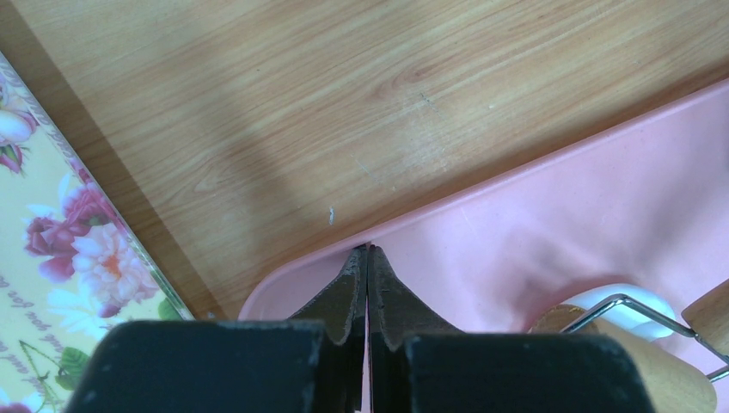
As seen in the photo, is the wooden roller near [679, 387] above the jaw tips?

No.

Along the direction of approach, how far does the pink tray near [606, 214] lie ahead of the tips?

Estimated 2.5 centimeters.

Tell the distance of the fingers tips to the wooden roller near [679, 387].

12.7 centimeters in a straight line.

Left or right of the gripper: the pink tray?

Hmm, right.

